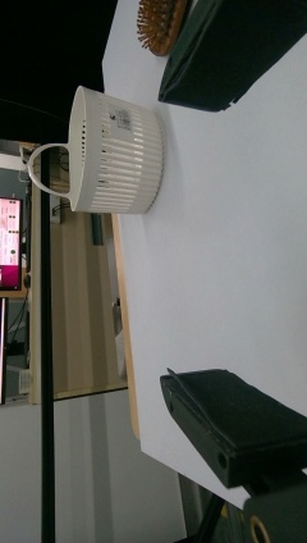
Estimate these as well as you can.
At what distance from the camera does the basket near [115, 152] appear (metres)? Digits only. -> 0.317
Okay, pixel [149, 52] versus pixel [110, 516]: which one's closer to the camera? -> pixel [149, 52]
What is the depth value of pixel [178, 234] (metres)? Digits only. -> 0.317
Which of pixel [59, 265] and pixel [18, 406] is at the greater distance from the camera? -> pixel [59, 265]
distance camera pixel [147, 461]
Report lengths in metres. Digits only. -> 1.310
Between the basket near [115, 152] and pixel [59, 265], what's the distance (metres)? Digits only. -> 1.258
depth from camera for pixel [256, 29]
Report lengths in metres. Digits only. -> 0.065
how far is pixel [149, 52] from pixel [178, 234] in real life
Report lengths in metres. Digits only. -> 0.298
